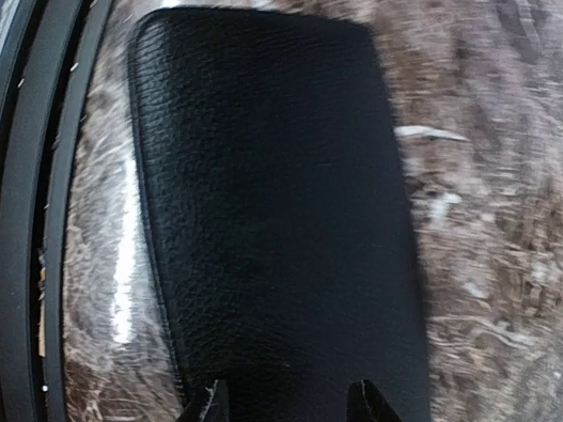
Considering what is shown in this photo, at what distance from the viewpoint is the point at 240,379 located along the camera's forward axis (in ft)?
0.341

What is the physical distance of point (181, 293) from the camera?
0.330 ft

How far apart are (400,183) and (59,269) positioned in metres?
0.149

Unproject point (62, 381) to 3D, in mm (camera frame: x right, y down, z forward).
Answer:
(-105, 81, 140)

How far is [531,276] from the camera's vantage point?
17.0 centimetres

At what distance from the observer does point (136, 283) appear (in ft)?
0.480

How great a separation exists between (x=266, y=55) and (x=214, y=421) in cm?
11.2

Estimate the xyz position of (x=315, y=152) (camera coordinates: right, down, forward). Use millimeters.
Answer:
(11, -19, 120)

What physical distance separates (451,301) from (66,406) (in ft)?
0.644

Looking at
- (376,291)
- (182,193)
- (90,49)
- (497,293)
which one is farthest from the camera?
(497,293)

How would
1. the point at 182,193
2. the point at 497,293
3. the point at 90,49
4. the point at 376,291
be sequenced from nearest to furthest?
1. the point at 182,193
2. the point at 376,291
3. the point at 90,49
4. the point at 497,293

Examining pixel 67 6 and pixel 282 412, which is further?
pixel 67 6

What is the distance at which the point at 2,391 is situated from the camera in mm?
134

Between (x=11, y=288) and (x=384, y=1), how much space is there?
0.233 meters

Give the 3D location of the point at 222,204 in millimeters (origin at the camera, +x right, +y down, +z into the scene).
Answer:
(-17, -2, 108)

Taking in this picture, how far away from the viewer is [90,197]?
145mm

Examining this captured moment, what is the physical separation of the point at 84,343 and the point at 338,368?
11.2 centimetres

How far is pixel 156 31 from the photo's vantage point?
102 mm

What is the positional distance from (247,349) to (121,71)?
130 mm

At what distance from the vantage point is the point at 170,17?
102 millimetres

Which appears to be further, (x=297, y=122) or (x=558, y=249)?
(x=558, y=249)

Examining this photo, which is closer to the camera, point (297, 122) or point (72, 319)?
point (297, 122)

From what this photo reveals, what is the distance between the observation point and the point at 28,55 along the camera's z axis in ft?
0.463
